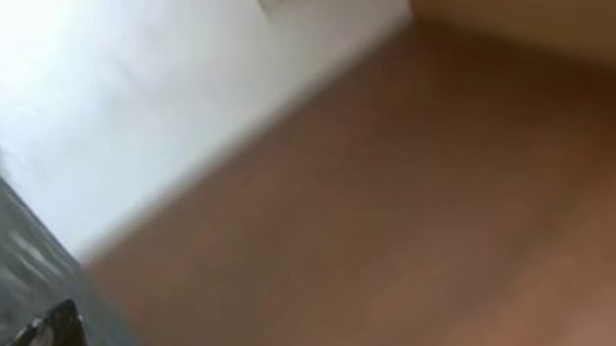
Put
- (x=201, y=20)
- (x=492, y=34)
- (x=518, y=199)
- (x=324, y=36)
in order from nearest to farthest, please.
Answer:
(x=518, y=199), (x=201, y=20), (x=492, y=34), (x=324, y=36)

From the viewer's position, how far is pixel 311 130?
690mm

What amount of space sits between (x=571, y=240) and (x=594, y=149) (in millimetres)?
112

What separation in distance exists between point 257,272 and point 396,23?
455 millimetres

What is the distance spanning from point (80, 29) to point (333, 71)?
341 millimetres

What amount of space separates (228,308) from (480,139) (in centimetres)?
31.7

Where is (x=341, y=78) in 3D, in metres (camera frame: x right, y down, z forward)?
(0.050, -0.137, 0.749)

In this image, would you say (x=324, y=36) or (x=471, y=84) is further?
(x=324, y=36)

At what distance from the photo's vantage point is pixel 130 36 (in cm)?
60.3

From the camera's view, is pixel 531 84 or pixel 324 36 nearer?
pixel 531 84

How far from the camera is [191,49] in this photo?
2.126 ft

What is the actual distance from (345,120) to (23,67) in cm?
36.3

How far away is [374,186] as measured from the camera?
1.891 ft

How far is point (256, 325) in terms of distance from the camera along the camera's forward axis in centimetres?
51.2

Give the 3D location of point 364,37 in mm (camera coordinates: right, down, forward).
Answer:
(88, -207, 787)

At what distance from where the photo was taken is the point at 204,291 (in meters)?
0.567

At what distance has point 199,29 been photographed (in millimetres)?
644

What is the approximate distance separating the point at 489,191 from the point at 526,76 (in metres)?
0.184

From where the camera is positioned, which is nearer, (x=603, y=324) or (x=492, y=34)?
(x=603, y=324)

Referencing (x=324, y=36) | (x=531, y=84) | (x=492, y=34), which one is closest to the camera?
(x=531, y=84)

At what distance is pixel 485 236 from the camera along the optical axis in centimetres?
48.0

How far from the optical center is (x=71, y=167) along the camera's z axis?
2.084 ft

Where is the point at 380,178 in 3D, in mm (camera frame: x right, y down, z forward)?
(82, 6, 583)
